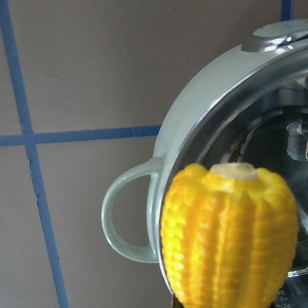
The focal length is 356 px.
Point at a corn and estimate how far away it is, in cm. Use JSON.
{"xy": [228, 254], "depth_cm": 11.7}
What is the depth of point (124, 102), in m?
0.33
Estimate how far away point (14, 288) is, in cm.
38.6
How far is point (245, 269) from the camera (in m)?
0.12
